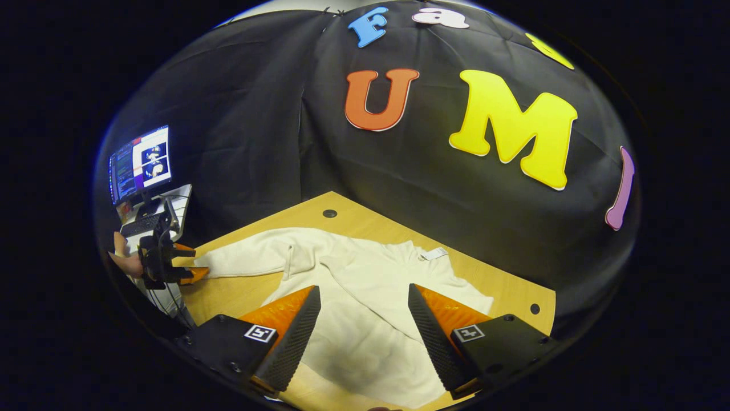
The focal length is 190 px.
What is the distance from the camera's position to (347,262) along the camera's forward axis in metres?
0.458

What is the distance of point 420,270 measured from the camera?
0.458m

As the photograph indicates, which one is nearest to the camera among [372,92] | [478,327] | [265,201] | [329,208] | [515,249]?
[478,327]

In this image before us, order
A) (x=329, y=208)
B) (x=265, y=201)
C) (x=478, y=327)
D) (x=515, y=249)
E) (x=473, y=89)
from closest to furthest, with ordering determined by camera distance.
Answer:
(x=478, y=327) < (x=473, y=89) < (x=515, y=249) < (x=329, y=208) < (x=265, y=201)

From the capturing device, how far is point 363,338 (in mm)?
261

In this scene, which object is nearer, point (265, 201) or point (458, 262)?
point (458, 262)

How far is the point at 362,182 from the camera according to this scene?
71.1 centimetres

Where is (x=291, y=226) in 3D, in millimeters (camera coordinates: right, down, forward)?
(-249, 64, 574)

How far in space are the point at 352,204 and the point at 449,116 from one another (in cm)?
53.1

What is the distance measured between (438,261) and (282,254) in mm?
451

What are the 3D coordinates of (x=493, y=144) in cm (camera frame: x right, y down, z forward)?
(33.1, -19.3, 36.2)

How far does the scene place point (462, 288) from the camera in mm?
402

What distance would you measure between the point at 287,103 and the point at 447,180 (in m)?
0.793

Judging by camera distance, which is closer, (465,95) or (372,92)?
(465,95)

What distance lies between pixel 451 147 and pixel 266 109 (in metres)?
0.810

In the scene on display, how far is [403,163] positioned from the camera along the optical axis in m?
0.565

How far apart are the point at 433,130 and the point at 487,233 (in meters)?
0.388

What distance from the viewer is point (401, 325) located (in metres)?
0.298

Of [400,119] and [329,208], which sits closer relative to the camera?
[400,119]

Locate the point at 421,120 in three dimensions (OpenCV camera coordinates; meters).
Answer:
(0.165, -0.302, 0.463)

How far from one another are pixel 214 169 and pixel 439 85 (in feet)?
3.500

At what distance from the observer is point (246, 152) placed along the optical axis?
30.15 inches

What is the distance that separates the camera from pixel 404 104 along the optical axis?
0.471 meters
